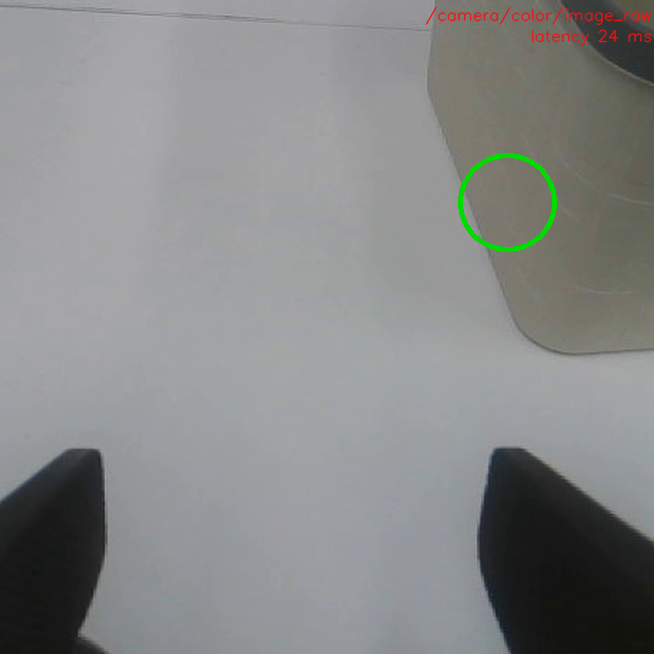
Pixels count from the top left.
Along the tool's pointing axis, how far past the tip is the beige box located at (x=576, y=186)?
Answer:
235 mm
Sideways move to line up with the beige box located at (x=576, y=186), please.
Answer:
Right: 140 mm
